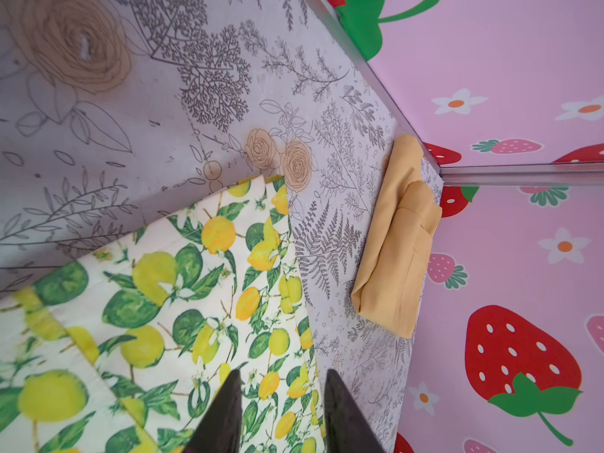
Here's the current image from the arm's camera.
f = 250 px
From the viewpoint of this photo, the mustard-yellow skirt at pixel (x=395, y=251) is 319 millimetres away.
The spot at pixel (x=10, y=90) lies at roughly 90 millimetres from the camera.
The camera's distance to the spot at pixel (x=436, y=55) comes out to 287 millimetres.
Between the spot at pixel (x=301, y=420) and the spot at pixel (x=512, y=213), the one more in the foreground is the spot at pixel (x=301, y=420).
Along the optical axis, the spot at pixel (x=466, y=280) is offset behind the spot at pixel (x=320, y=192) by 318 millimetres.
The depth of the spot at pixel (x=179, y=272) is 134 millimetres.
